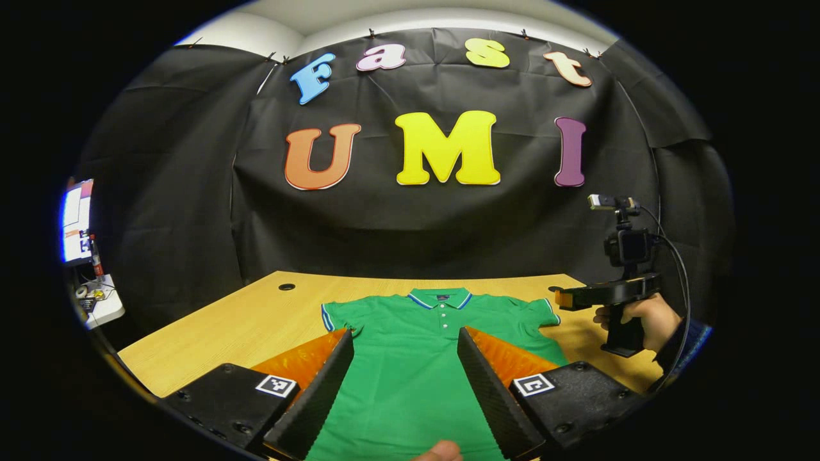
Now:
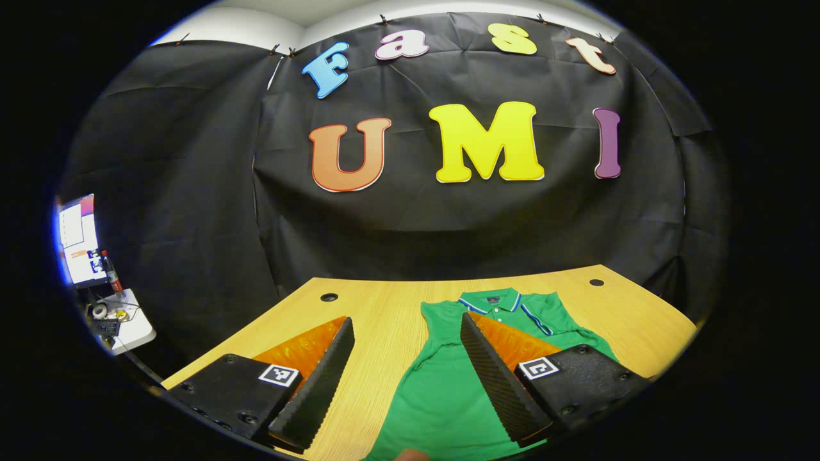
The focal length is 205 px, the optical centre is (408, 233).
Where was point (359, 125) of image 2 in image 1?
[331, 130]
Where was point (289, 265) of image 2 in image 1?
[257, 257]
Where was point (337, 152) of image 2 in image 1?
[309, 153]
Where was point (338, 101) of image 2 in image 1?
[317, 107]
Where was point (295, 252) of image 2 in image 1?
[263, 245]
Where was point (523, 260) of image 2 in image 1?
[478, 261]
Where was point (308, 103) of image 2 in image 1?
[290, 108]
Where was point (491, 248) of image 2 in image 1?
[444, 249]
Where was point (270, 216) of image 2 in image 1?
[245, 211]
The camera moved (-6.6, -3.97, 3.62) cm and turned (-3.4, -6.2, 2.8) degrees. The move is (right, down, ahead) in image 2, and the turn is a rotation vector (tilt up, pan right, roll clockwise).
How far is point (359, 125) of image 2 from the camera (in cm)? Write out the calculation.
In image 1: (331, 130)
Lens distortion: too large to triangulate
Depth by eye ≈ 59.3 cm
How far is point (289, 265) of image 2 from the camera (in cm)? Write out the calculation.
In image 1: (257, 257)
Lens distortion: too large to triangulate
Depth by eye ≈ 70.5 cm
